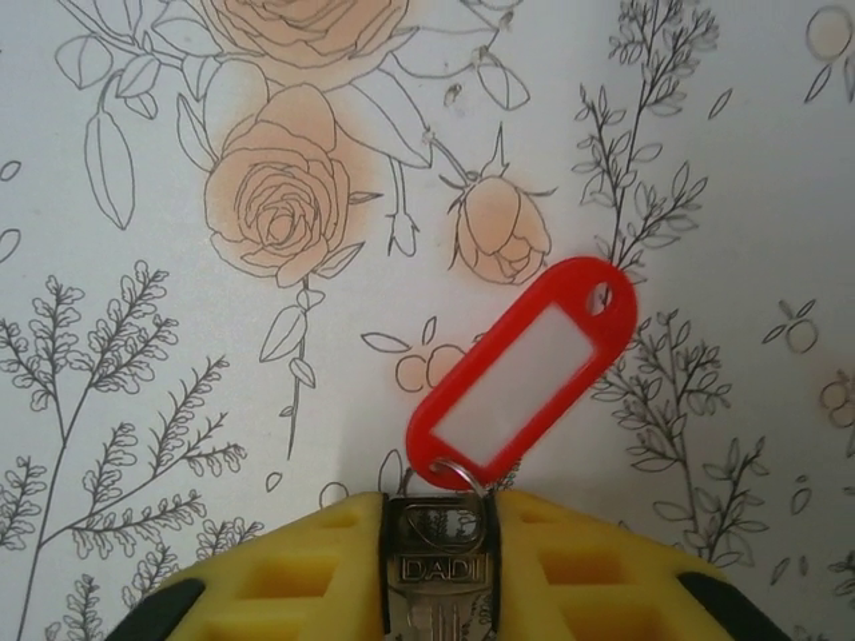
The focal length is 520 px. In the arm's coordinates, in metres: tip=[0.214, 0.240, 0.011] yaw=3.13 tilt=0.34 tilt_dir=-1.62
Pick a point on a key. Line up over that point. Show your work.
Key: pixel (441, 577)
Going straight down, the gripper lands at: (437, 510)
Offset right in the image: about 0.000 m
Offset up in the image: about -0.013 m
Image right, in the arm's axes = (cos(yaw), sin(yaw)) = (cos(3.13), sin(3.13)) = (-1.000, 0.012)
Image up, in the arm's axes = (-sin(yaw), cos(yaw)) = (-0.012, -1.000)
Move = offset right * image right + offset up * image up = 0.000 * (-1.000, 0.012) + (-0.013) * (-0.012, -1.000) = (0.000, 0.013) m
New position = tip + move = (0.214, 0.240) + (0.000, 0.013) = (0.214, 0.253) m
Distance to move = sqrt(0.000^2 + 0.013^2) = 0.013 m
Lined up to begin with (within 0.02 m)? 0.013 < 0.02, so yes
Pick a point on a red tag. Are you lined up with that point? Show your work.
Red tag: pixel (528, 382)
Going straight down, the gripper lands at: (437, 510)
Offset right in the image: about 0.017 m
Offset up in the image: about 0.023 m
Image right, in the arm's axes = (cos(yaw), sin(yaw)) = (cos(3.13), sin(3.13)) = (-1.000, 0.012)
Image up, in the arm's axes = (-sin(yaw), cos(yaw)) = (-0.012, -1.000)
Move = offset right * image right + offset up * image up = 0.017 * (-1.000, 0.012) + 0.023 * (-0.012, -1.000) = (-0.017, -0.023) m
New position = tip + move = (0.214, 0.240) + (-0.017, -0.023) = (0.197, 0.217) m
Distance to move = sqrt((-0.017)^2 + (-0.023)^2) = 0.029 m
Lined up (within 0.02 m)? 0.029 >= 0.02, so no
